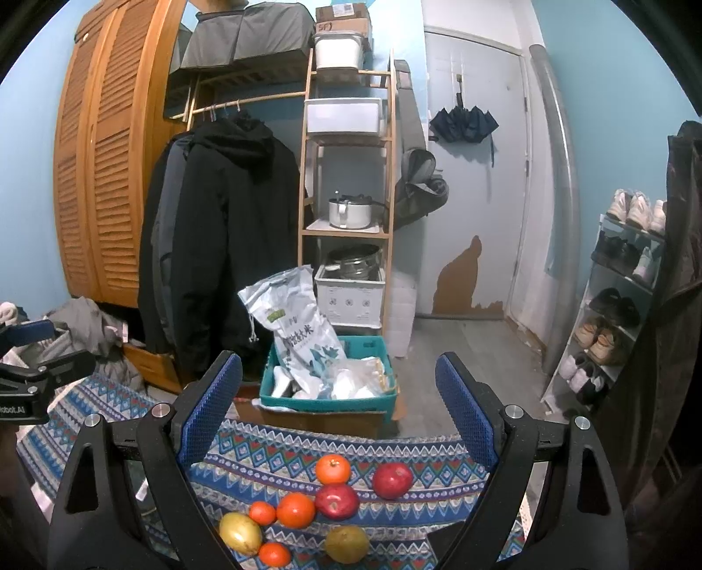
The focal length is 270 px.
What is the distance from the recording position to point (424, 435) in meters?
0.88

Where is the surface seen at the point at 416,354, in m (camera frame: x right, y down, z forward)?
(0.413, 0.382, 1.385)

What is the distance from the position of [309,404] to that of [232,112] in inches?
39.21

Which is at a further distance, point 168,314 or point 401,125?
point 401,125

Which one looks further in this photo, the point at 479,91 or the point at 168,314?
the point at 479,91

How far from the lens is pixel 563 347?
1031 millimetres

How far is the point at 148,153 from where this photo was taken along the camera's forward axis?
64.3 cm

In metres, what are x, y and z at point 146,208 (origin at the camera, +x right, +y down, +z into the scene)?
(-0.610, -0.238, 0.675)

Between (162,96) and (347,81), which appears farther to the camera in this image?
(347,81)

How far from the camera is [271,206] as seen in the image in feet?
2.73

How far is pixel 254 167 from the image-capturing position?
782mm

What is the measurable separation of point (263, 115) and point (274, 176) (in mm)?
377

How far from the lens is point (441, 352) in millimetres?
1403

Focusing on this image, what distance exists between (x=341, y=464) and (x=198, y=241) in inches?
24.52

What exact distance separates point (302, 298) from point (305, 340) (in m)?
0.12

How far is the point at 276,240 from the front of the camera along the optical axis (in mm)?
815

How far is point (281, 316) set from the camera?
68.9 cm
